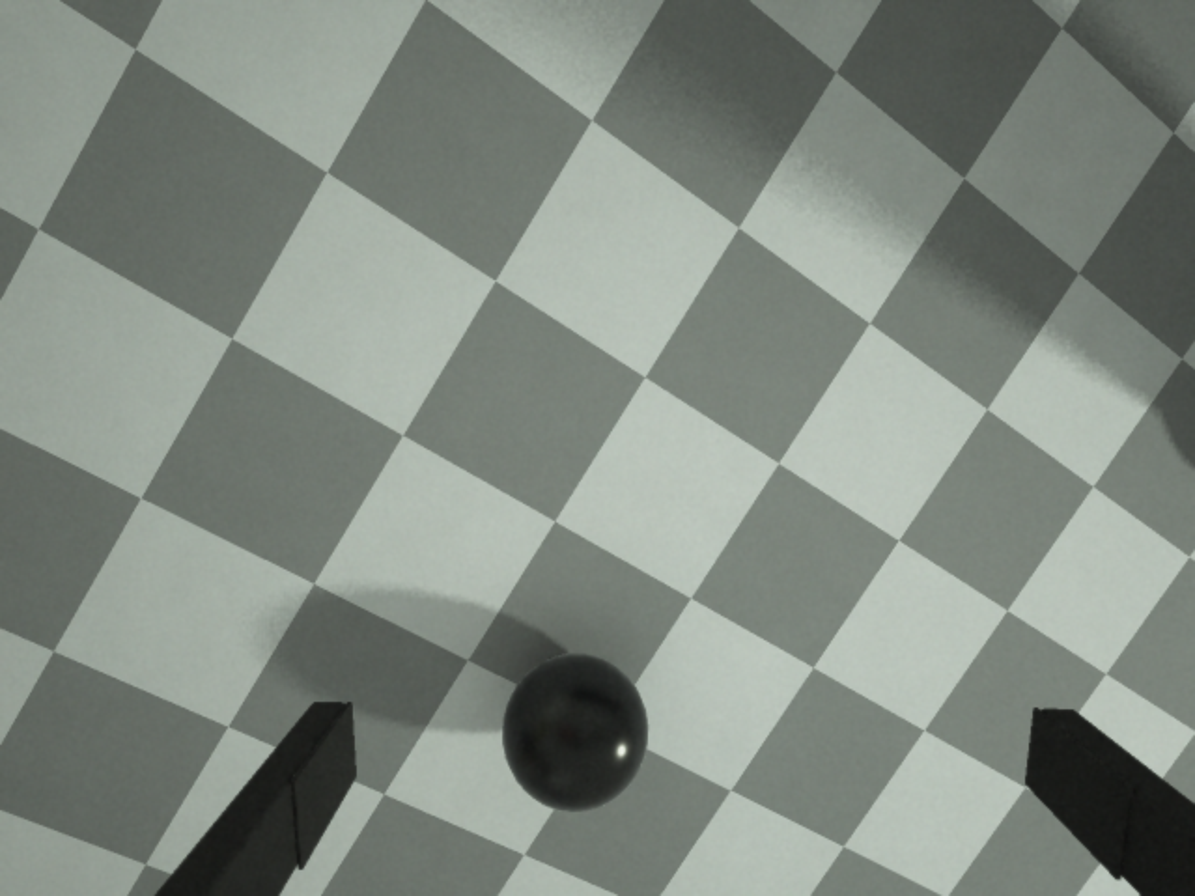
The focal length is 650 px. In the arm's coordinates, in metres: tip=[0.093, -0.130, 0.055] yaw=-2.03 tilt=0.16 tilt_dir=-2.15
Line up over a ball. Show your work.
Ball: at (576, 732)
Going straight down, the gripper lands at: (595, 538)
Error right in the picture ≈ -0.011 m
Error up in the picture ≈ -0.040 m
Picture right, in the arm's axes = (cos(yaw), sin(yaw)) = (cos(-2.03), sin(-2.03)) = (-0.443, -0.896)
Picture up, in the arm's axes = (-sin(yaw), cos(yaw)) = (0.896, -0.443)
Move = error right × picture right + error up × picture up = -0.011 × (-0.443, -0.896) + (-0.040) × (0.896, -0.443) = (-0.031, 0.028) m
New position = tip + move = (0.093, -0.130) + (-0.031, 0.028) = (0.062, -0.102) m
Length of the move = √((-0.031)² + 0.028²) = 0.042 m
Lined up before the move (within 0.02 m)? 0.042 ≥ 0.02, so no
